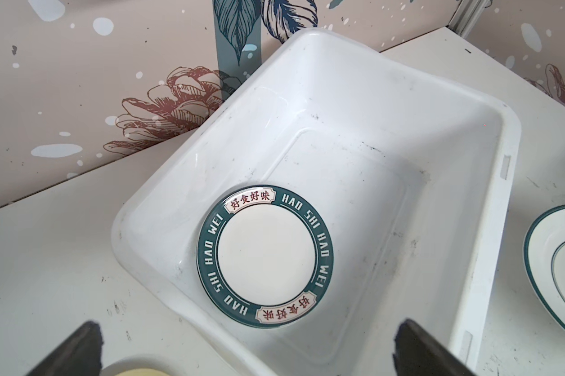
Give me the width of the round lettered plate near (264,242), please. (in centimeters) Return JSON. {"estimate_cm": 17.8}
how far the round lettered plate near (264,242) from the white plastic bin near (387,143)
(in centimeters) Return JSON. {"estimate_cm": 27.0}
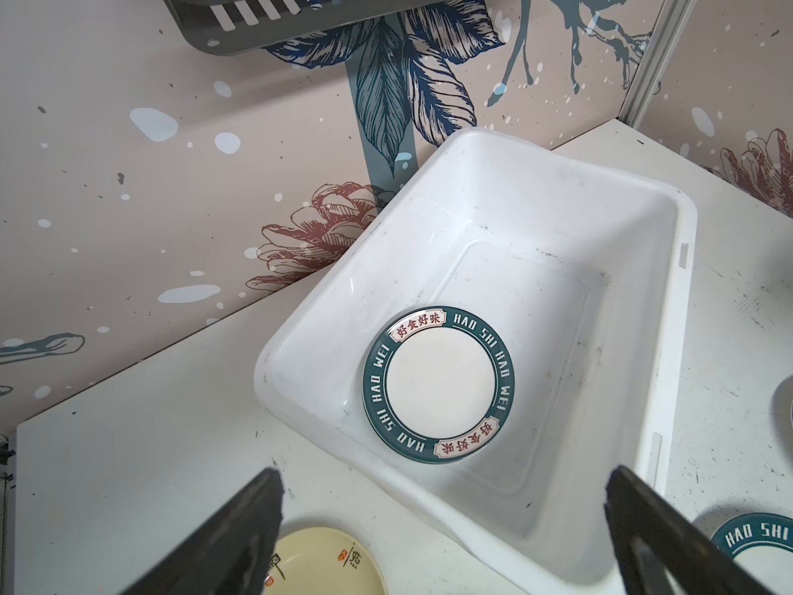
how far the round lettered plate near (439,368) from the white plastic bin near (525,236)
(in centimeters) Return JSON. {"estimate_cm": 25.4}
